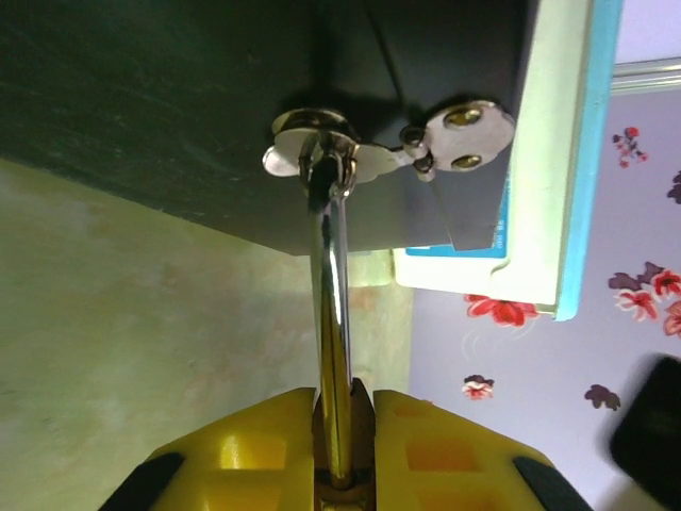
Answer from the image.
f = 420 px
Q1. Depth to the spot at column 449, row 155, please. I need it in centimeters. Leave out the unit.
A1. 7.7

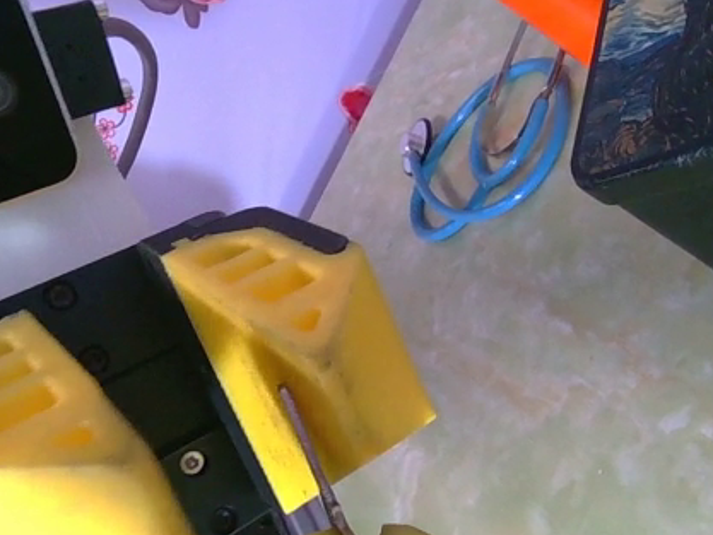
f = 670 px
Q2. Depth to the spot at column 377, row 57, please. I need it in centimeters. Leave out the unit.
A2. 75.2

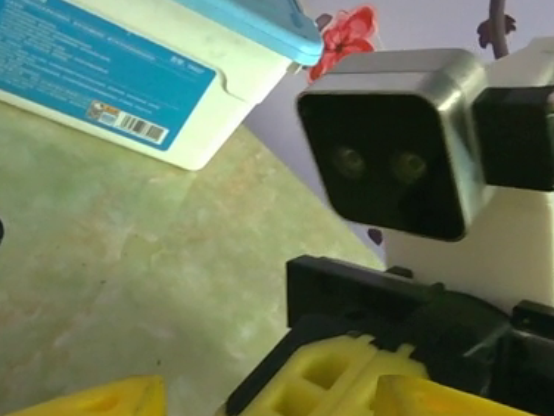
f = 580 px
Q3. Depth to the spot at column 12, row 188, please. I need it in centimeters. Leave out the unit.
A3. 43.3

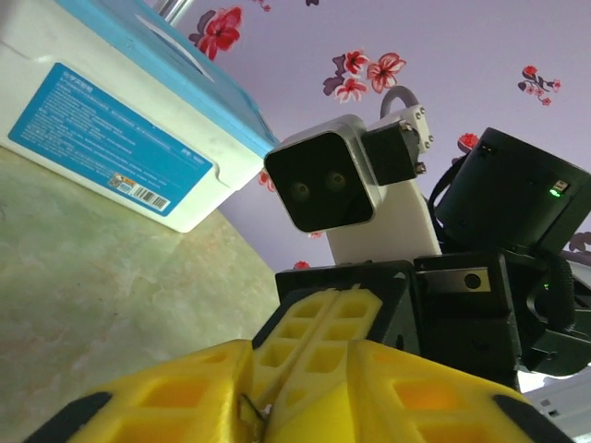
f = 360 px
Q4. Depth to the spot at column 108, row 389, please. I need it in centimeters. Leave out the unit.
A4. 6.6

